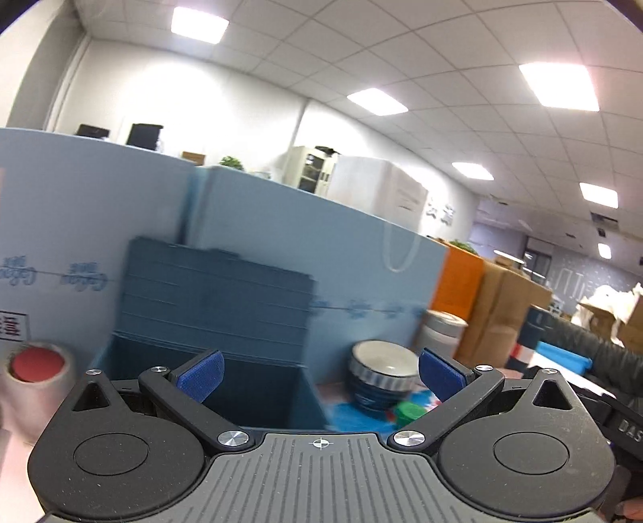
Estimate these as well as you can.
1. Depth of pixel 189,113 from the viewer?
10.1 ft
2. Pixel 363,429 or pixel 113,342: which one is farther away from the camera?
Pixel 363,429
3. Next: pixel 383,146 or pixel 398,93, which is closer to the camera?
Pixel 398,93
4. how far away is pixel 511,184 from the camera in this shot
14.0 ft
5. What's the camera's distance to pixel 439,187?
17.4 ft
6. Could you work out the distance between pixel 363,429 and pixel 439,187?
18.8 ft
